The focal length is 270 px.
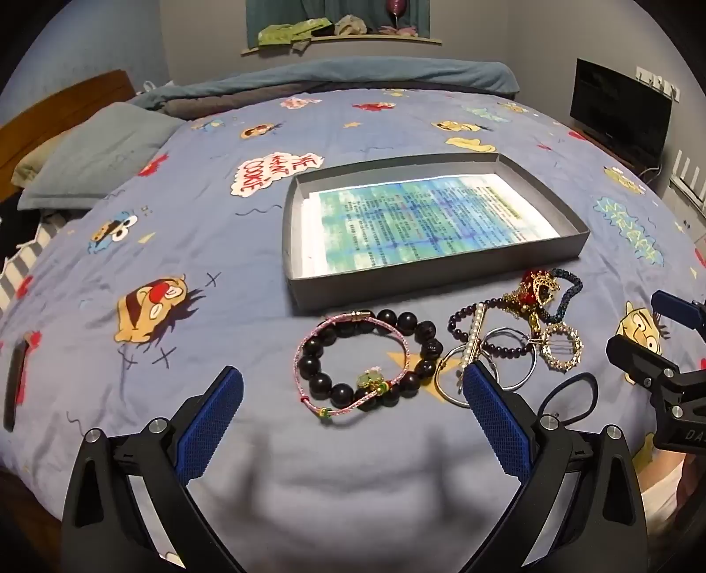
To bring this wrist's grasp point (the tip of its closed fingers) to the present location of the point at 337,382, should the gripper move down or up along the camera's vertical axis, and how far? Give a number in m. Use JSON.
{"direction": "down", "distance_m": 0.025}

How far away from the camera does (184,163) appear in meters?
0.480

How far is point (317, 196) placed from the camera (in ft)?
1.068

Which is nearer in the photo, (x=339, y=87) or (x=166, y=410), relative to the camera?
(x=166, y=410)

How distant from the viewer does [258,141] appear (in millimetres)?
515

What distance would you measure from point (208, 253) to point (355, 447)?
0.821ft

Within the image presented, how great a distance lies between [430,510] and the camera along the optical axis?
0.116 metres

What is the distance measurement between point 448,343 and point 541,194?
0.774ft

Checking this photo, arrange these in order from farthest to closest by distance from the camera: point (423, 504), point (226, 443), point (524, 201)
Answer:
point (524, 201) > point (226, 443) > point (423, 504)

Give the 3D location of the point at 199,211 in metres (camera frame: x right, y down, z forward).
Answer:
(-0.219, -0.114, 0.332)

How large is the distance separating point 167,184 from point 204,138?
0.994 feet

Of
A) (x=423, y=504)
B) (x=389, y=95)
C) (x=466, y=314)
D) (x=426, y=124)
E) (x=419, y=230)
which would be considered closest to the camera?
(x=423, y=504)

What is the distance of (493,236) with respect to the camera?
0.249 m

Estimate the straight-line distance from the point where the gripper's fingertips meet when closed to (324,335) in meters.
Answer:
0.059

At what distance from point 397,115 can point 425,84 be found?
57.2cm

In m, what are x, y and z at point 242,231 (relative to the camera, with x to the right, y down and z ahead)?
(-0.129, -0.070, 0.293)

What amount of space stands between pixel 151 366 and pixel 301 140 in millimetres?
486

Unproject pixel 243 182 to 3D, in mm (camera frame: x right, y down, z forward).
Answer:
(-171, -171, 375)

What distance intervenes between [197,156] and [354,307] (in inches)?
22.72

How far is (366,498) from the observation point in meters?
0.125

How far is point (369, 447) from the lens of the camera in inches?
5.65

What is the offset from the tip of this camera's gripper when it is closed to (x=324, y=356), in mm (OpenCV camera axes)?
(-19, 10, 52)

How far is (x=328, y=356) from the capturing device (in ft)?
0.600

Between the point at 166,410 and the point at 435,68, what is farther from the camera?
the point at 435,68

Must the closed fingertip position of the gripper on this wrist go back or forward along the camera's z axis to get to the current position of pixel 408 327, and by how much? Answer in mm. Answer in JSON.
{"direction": "forward", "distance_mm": 56}

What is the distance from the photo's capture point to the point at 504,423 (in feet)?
0.224

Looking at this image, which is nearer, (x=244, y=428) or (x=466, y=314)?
(x=244, y=428)
